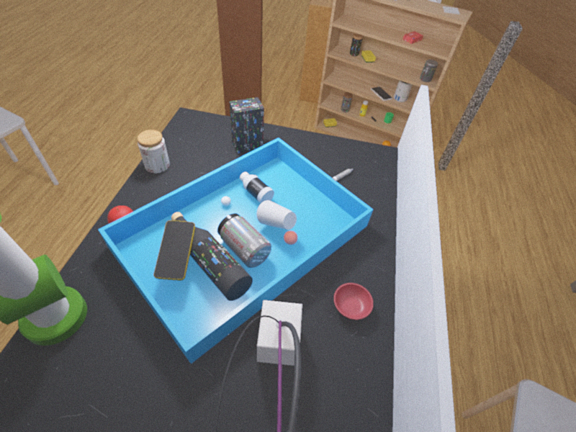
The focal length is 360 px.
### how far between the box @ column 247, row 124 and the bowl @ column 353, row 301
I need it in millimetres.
roughly 639 millimeters

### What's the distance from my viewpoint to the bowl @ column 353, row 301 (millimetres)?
roughly 896 millimeters

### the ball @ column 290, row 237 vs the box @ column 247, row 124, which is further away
the box

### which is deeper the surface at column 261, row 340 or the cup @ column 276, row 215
the cup @ column 276, row 215

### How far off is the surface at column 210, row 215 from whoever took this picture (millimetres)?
roughly 1043 millimeters

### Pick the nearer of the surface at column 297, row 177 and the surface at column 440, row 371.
the surface at column 440, row 371

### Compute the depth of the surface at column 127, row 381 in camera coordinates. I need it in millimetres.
roughly 748 millimeters

